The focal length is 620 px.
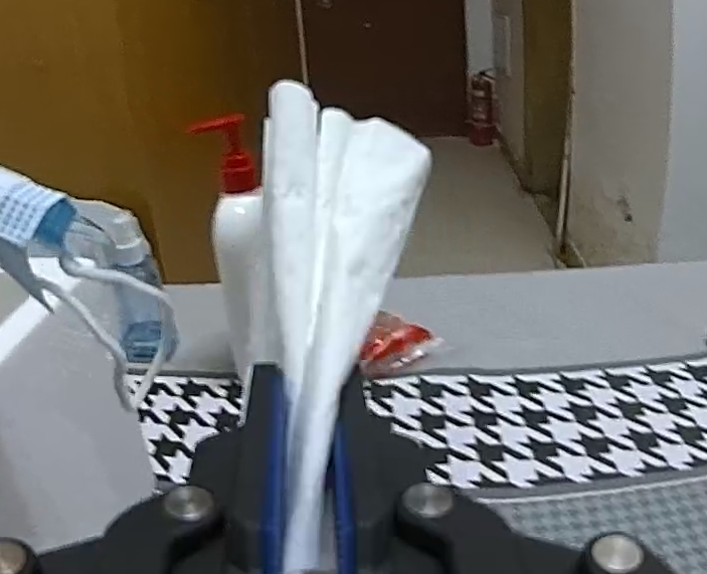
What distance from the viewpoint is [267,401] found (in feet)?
0.33

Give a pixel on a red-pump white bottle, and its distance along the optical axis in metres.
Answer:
(237,245), 0.416 metres

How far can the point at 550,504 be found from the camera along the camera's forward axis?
342 mm

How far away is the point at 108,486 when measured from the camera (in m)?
0.30

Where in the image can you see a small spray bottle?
(131,261)

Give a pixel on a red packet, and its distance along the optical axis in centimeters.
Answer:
(399,338), 47.2 centimeters

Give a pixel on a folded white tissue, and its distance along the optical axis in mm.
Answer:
(339, 222), 132 mm

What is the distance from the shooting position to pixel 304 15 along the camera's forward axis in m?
3.62

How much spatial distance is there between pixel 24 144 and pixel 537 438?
1.57 meters

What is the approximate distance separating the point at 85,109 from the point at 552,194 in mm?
2118

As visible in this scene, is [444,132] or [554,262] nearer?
[554,262]

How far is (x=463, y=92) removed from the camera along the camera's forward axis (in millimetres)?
3778

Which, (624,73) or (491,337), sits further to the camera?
(624,73)

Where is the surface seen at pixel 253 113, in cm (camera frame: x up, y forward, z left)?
(75.8, 259.7, 43.2)

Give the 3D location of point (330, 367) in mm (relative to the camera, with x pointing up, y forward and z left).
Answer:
(-15, 112, 4)

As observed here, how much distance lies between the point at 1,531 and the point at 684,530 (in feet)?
1.15

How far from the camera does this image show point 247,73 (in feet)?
8.25

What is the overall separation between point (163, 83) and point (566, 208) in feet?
4.88

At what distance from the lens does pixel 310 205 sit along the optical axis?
0.436ft

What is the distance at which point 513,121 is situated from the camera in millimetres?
3111

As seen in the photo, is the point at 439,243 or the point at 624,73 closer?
the point at 624,73

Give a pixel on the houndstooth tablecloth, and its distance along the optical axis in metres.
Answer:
(603, 463), 0.364 metres
